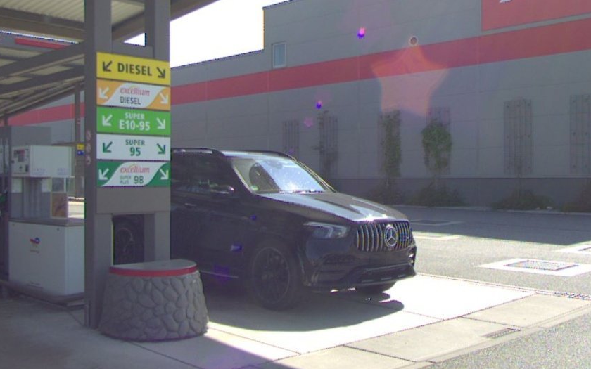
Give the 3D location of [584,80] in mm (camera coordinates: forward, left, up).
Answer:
(23344, -9474, 3300)

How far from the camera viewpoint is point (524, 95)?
24724 millimetres

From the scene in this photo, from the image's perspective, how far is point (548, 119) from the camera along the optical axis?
24.2 meters

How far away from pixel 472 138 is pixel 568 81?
397 centimetres

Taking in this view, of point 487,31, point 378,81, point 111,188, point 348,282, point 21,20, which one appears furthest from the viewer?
point 378,81

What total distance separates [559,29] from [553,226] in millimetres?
8633

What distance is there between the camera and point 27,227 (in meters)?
8.05

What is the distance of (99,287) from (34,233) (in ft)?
5.88

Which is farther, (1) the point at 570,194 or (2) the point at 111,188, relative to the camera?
(1) the point at 570,194

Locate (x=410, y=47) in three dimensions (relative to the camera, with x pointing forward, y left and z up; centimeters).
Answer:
(2803, -456, 526)

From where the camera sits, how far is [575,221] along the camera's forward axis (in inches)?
771

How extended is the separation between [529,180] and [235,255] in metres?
19.0

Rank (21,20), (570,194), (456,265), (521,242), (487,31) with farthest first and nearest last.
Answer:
(487,31)
(570,194)
(21,20)
(521,242)
(456,265)

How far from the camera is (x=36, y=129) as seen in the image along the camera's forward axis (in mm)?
8616

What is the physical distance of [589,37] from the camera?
23205 mm

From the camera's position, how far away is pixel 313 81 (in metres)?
31.7

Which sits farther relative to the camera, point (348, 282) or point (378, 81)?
point (378, 81)

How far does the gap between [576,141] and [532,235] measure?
347 inches

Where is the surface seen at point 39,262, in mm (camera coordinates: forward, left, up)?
(7813, 2905, -854)

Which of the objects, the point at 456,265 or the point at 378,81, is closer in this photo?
the point at 456,265

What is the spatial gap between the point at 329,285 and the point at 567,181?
18.5 meters

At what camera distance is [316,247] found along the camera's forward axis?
7372 mm

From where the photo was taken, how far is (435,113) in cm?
2727
